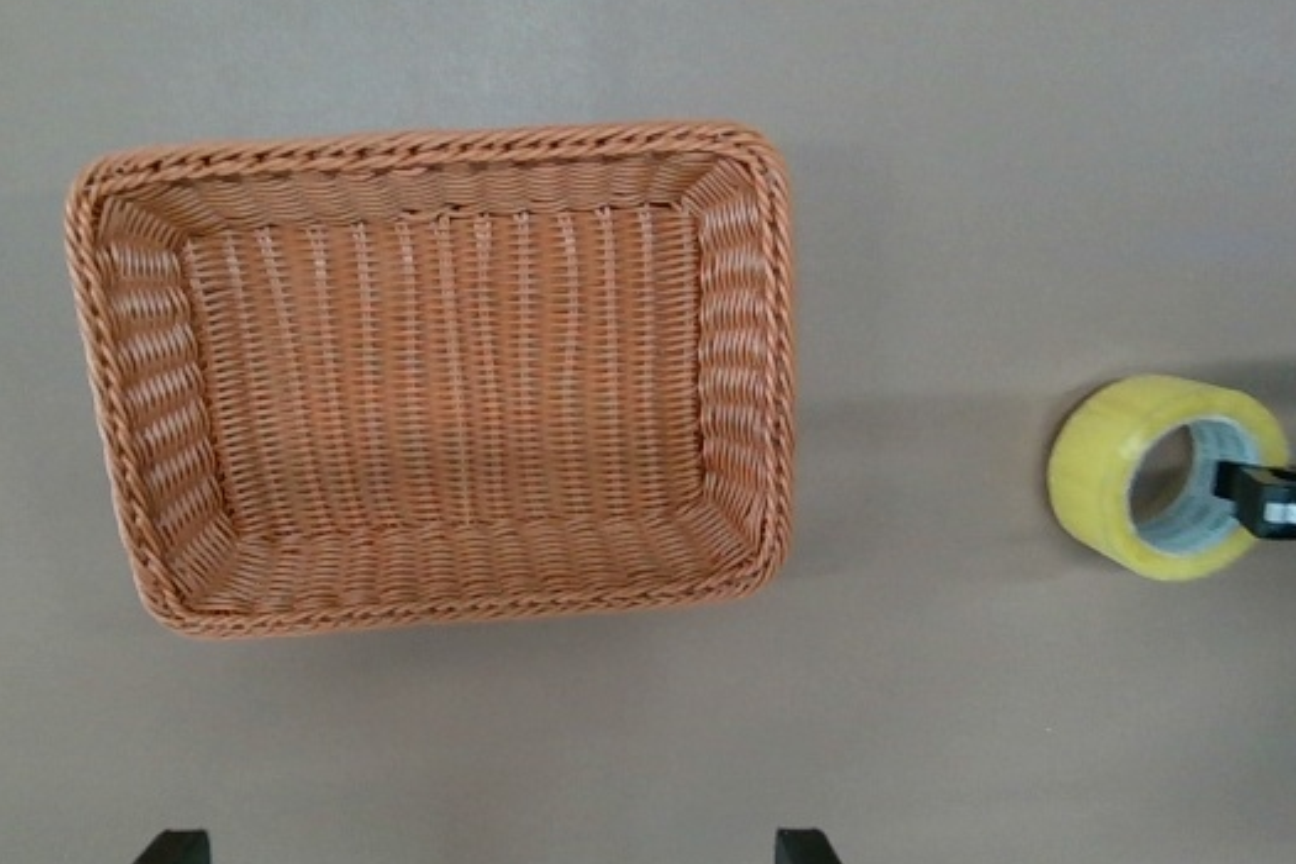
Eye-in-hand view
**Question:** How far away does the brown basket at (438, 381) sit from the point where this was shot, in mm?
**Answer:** Around 530 mm.

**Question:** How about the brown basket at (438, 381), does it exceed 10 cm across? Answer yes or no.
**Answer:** yes

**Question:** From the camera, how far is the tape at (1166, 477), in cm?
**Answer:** About 58.2 cm from the camera.

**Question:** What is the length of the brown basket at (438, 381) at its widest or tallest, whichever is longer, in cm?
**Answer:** Somewhere around 33.9 cm.

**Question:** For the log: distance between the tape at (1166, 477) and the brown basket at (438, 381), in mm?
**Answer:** 446 mm or so.

